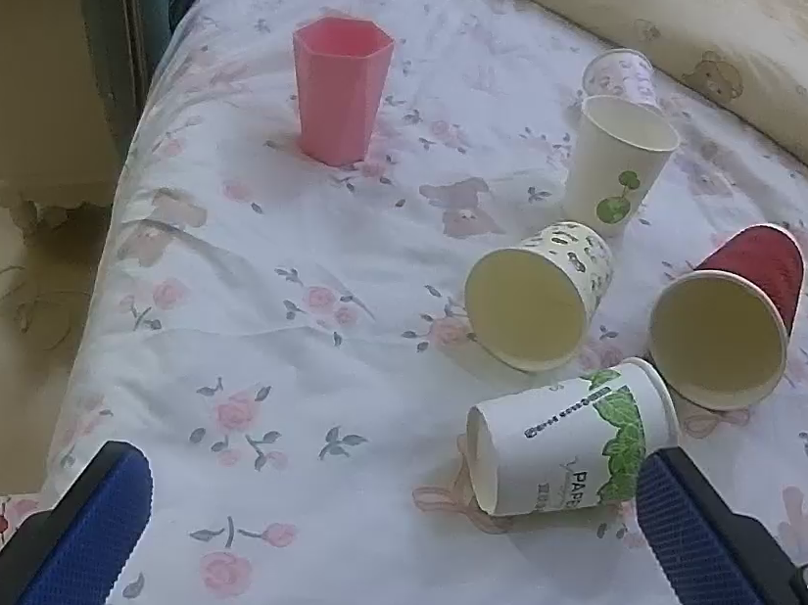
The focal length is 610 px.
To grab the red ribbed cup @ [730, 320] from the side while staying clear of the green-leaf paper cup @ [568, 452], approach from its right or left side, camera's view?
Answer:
right
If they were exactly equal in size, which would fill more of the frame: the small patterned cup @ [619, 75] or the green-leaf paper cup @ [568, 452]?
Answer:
the green-leaf paper cup
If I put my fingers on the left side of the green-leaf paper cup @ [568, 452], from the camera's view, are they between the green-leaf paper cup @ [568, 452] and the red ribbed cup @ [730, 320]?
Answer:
no
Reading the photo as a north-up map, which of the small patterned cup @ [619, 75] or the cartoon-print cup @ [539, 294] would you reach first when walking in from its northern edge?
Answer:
the small patterned cup
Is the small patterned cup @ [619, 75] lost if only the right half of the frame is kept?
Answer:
no
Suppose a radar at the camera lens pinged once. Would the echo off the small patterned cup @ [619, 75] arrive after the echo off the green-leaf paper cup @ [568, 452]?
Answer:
yes
